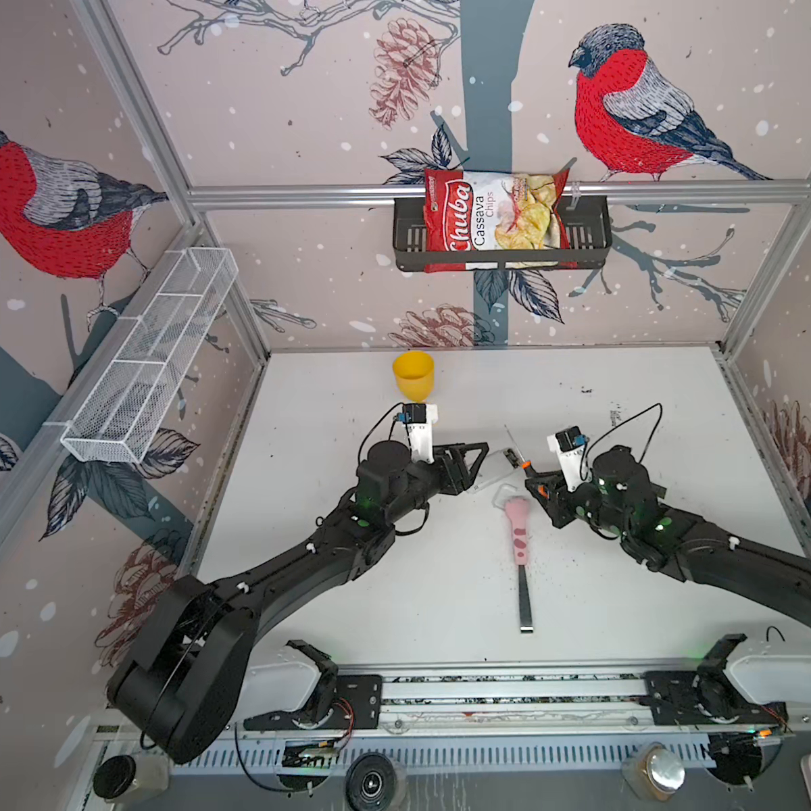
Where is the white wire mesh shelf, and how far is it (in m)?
(187, 284), 0.919 m
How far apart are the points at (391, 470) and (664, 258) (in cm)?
81.5
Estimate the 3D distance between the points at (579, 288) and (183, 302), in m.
0.828
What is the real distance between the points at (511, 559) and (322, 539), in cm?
40.7
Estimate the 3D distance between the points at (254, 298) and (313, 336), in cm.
16.6
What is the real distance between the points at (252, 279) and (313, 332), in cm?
18.9
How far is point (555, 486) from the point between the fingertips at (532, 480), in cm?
8.7
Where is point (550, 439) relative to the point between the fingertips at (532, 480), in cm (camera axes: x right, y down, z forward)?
1.8, -7.7, -8.0
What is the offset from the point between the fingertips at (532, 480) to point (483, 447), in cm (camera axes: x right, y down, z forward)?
-8.5, -6.2, -6.0
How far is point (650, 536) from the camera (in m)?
0.629
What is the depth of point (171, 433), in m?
0.930
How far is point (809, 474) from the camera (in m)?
0.990
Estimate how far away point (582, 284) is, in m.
1.146
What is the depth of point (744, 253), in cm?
107.8
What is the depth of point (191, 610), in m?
0.468
